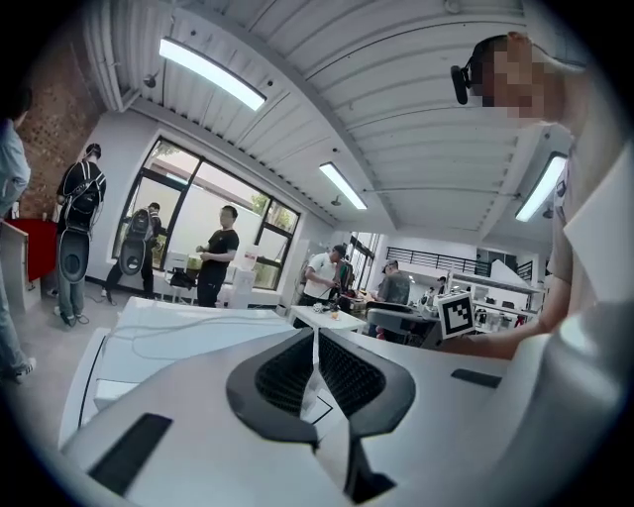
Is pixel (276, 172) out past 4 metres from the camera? no
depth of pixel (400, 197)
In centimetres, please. about 225.0 centimetres
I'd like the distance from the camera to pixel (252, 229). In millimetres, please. about 2918 millimetres
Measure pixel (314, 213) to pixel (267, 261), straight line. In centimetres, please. about 160.7 centimetres
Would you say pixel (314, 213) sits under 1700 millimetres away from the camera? no
